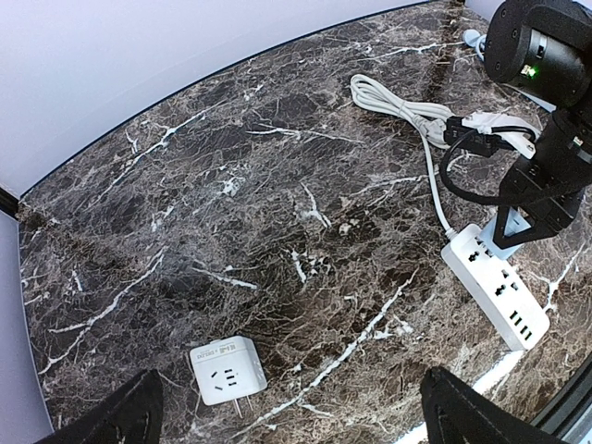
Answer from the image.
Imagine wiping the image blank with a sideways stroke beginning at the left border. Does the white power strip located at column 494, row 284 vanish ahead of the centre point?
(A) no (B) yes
(A) no

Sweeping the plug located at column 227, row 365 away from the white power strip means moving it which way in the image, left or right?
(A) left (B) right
(A) left

